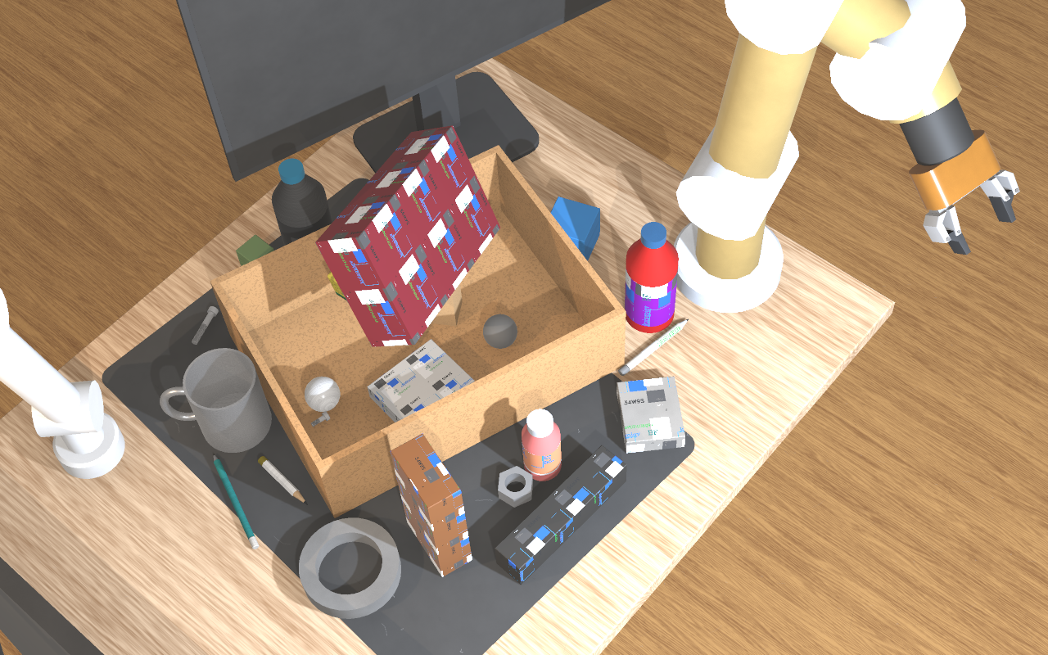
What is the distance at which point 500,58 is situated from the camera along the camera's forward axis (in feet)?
10.946

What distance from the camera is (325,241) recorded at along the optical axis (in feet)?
5.375

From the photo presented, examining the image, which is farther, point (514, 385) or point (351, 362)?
point (351, 362)

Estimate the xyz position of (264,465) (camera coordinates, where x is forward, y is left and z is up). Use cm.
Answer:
(175.9, 30.8, -16.4)

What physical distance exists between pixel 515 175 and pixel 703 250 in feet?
0.828

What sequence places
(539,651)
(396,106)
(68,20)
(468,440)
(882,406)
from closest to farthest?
(539,651) < (468,440) < (396,106) < (882,406) < (68,20)

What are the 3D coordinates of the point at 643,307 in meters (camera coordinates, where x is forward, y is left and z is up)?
(1.806, -0.147, 0.025)

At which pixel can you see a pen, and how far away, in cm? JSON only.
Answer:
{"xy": [236, 503], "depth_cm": 173.3}

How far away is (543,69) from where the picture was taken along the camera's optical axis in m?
3.313

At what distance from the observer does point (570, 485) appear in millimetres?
1689

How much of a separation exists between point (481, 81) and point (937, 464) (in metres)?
1.203

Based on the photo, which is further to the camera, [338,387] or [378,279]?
[338,387]

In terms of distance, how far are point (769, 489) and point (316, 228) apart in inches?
47.24

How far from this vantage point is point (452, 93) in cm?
198.3

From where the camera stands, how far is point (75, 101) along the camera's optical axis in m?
3.317

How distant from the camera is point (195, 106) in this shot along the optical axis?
329.4 centimetres

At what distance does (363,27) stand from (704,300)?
0.537 m

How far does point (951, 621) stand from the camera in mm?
2557
